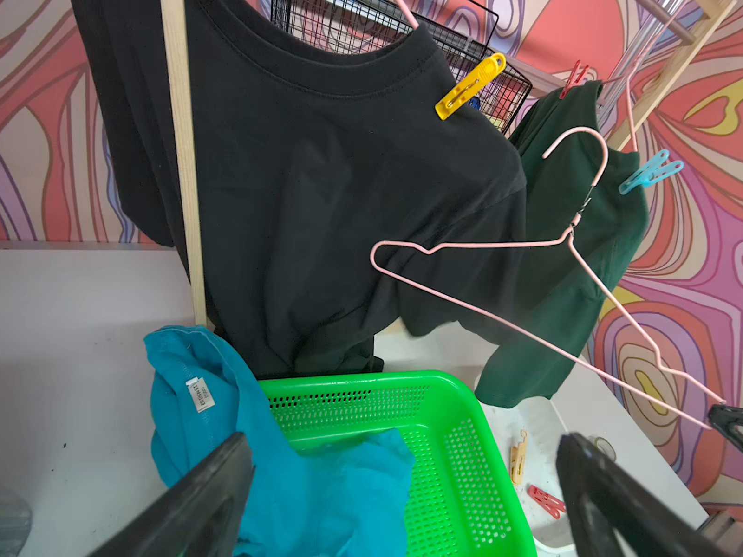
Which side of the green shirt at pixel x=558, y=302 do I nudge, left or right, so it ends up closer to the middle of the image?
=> right
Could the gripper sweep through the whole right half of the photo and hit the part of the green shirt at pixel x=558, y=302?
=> yes
